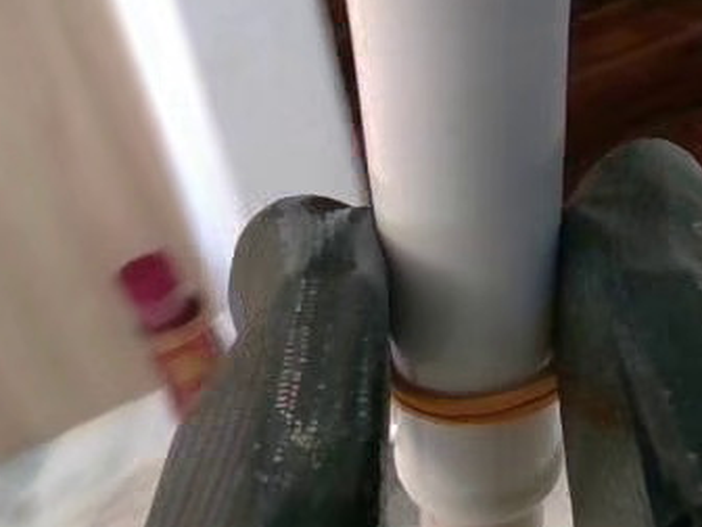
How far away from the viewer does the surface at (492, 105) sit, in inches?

Roughly 3.0 in from the viewpoint.

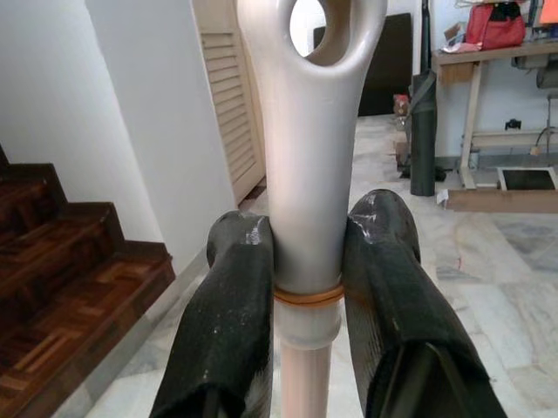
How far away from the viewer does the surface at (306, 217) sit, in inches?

Roughly 3.3 in from the viewpoint.

